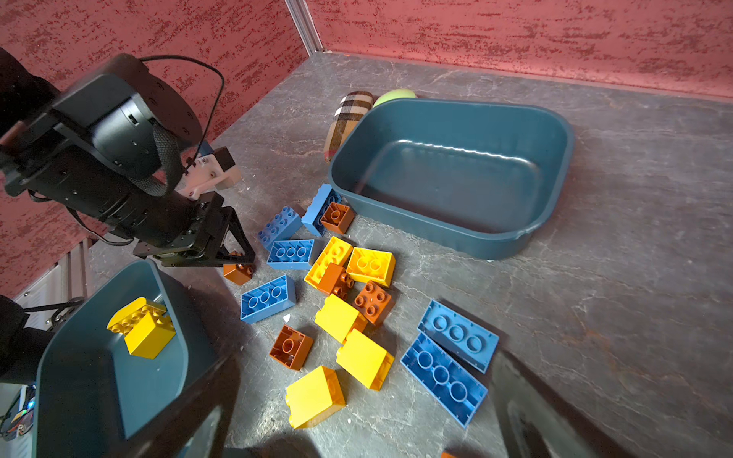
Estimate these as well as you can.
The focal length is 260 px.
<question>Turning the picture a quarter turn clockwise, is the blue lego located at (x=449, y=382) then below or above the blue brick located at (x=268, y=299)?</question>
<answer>below</answer>
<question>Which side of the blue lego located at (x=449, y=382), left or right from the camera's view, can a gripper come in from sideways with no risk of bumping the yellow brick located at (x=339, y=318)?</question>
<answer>right</answer>
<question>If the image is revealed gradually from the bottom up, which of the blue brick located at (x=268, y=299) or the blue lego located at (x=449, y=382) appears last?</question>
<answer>the blue brick</answer>
